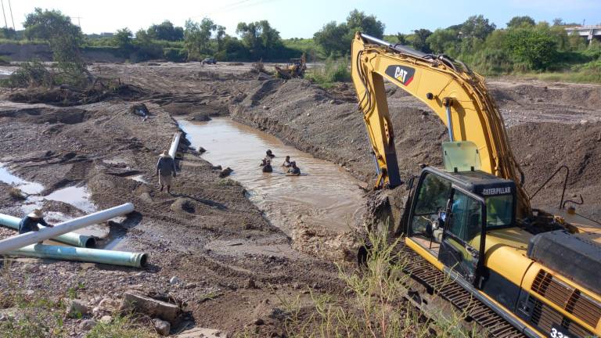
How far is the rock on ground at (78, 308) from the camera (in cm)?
573.0
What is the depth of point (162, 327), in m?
5.582
